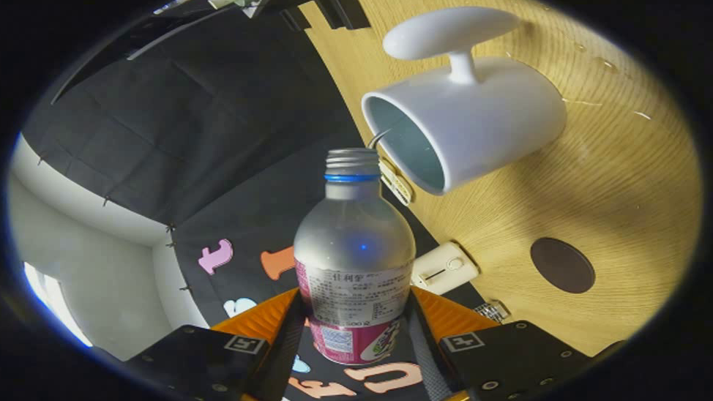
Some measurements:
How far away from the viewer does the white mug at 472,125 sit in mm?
84
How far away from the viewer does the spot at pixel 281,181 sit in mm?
1066
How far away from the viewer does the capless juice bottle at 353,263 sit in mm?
97
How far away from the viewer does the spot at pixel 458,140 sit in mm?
86
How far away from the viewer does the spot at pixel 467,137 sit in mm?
85
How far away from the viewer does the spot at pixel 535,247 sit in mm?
208
